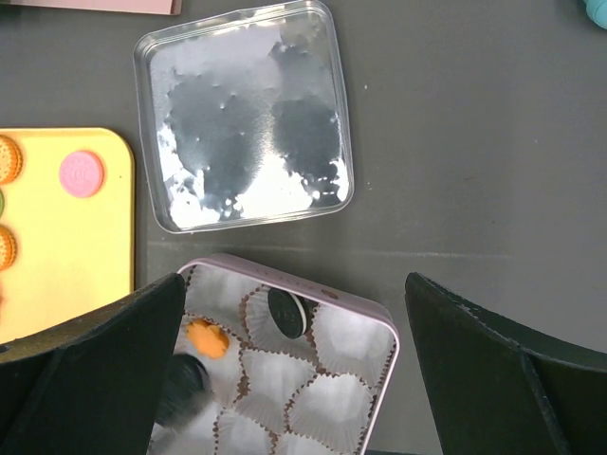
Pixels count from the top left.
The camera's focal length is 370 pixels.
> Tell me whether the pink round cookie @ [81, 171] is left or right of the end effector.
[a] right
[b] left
b
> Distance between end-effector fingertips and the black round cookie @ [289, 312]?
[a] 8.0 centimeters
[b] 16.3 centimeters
b
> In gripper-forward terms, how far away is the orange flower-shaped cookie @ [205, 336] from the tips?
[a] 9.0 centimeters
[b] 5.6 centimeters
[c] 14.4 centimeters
b
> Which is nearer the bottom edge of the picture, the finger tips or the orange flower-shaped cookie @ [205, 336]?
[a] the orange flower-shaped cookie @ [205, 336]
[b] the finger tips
a
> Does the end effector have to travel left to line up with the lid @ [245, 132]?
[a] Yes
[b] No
a
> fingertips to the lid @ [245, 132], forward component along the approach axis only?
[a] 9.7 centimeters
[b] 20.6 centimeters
b
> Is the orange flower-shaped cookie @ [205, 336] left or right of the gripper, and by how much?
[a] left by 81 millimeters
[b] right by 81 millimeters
a
